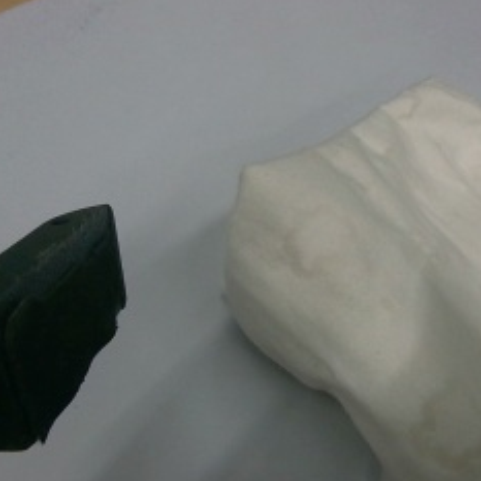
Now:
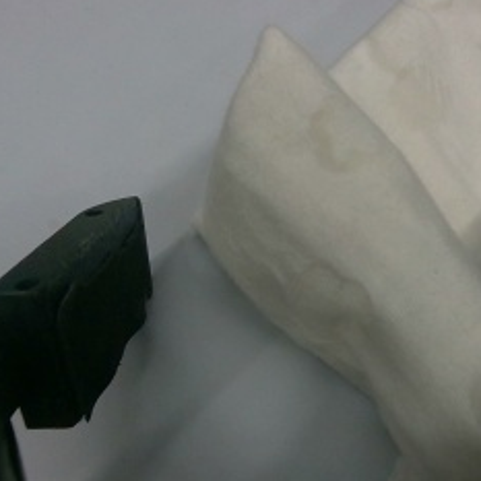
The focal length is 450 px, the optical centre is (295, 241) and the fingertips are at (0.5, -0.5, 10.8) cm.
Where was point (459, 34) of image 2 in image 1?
[420, 135]
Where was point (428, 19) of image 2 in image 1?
[397, 123]
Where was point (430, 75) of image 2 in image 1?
[404, 158]
